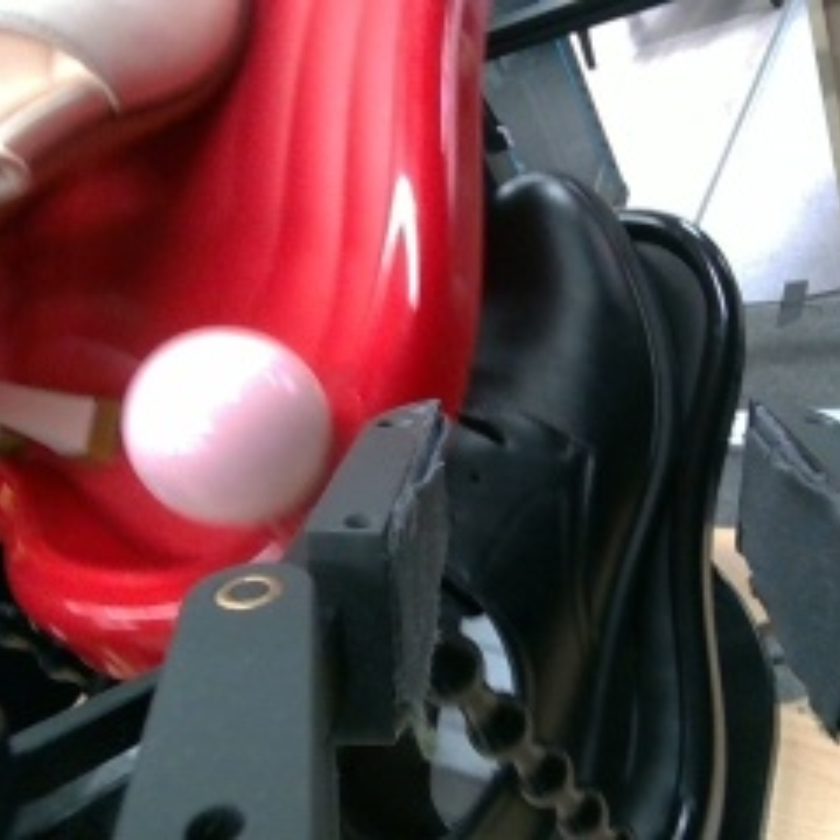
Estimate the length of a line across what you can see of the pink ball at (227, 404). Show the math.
Actual size: about 3.6 cm
Endpoints: (227, 330), (227, 523)
Size in the image = 523 - 330 = 193 px
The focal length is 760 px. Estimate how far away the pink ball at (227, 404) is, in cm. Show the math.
Depth = focal length * actual size / size in the image = 760 * 3.6 / 193 = 14.2 cm
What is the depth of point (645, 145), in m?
2.408
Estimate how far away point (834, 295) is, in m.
1.606
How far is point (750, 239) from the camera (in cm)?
187.3
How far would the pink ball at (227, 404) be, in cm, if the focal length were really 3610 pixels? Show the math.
Depth = focal length * actual size / size in the image = 3610 * 3.6 / 193 = 67.3 cm
